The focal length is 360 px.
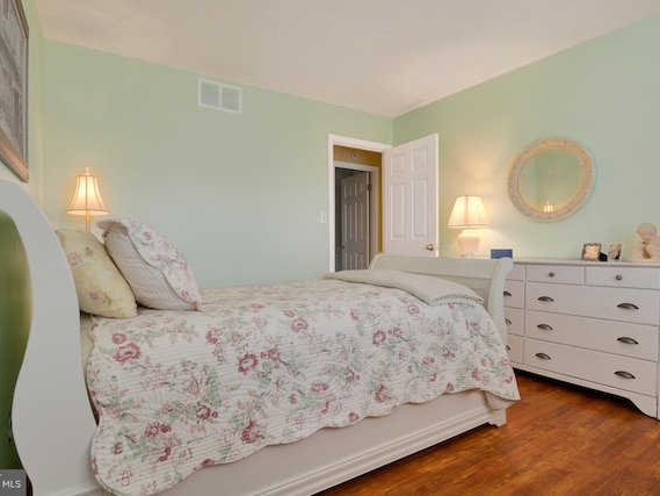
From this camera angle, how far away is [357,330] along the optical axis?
150 cm

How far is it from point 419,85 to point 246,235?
2.21 meters

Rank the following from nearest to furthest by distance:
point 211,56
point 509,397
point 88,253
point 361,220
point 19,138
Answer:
point 88,253, point 19,138, point 509,397, point 211,56, point 361,220

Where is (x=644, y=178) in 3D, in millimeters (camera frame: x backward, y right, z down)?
(-2544, 2124, -472)

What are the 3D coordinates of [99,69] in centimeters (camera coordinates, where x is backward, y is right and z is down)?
(-280, -182, -141)

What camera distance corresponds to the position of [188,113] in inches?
125

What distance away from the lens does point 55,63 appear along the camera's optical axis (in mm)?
2649

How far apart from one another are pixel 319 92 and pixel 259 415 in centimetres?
326

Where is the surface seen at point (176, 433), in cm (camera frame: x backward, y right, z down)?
(-109, -47, 57)

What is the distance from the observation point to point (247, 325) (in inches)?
50.2

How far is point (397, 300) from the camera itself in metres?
1.71

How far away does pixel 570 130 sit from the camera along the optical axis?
115 inches

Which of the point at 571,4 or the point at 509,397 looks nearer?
the point at 509,397

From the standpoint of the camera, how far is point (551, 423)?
2058mm

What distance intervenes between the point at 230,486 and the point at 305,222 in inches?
112

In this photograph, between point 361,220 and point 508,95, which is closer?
point 508,95

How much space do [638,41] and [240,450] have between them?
347 centimetres

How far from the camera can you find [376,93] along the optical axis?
3723 mm

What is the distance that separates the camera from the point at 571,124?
2.91 meters

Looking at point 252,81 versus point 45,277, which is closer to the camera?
point 45,277

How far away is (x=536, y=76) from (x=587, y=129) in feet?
2.15

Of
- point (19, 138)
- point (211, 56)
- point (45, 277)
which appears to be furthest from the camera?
point (211, 56)

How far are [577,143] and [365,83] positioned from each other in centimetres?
184
